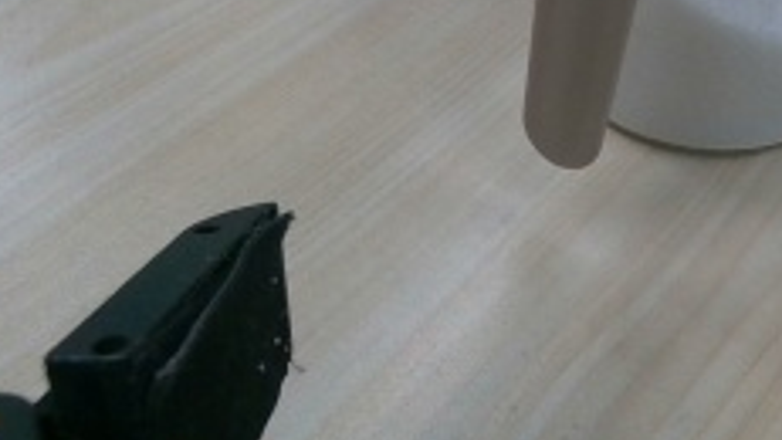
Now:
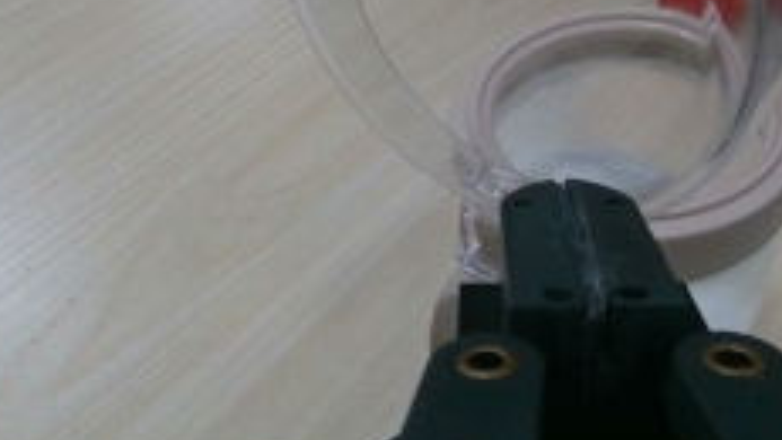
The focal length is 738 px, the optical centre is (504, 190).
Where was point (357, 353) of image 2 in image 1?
[394, 54]
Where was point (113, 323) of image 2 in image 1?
[105, 5]
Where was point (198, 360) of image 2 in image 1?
[205, 46]
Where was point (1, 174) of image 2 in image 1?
out of view
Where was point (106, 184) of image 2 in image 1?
out of view
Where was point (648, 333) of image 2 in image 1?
on the gripper
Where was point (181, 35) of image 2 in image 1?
out of view
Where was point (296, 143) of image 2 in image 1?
out of view
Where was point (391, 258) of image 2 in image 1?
out of view
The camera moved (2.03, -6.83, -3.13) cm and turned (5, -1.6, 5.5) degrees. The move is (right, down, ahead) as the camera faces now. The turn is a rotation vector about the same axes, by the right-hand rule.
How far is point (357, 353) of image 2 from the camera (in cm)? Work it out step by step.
Match in image 1: (394, 54)
Lens distortion: small
With the camera's turn undone = (394, 54) rotated by (-5, 1.6, -5.5) degrees = (407, 130)
Shift in y = 130 − 353 = -223 px
Pixels from centre = 130 − 190 = -60 px
Depth = (focal length × move down − pixels from centre × move ahead) / shift = (738 × (-6.83) − (-60) × (-3.13)) / (-223) = (-5040.54 − 187.8) / (-223) = -5228.34 / (-223) = 23.4 cm
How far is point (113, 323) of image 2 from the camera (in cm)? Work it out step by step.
Match in image 1: (105, 5)
Lens distortion: small
With the camera's turn undone = (105, 5) rotated by (-5, 1.6, -5.5) degrees = (125, 111)
Shift in y = 111 − 323 = -212 px
Pixels from centre = 111 − 190 = -79 px
Depth = (focal length × move down − pixels from centre × move ahead) / shift = (738 × (-6.83) − (-79) × (-3.13)) / (-212) = (-5040.54 − 247.27) / (-212) = -5287.81 / (-212) = 24.9 cm
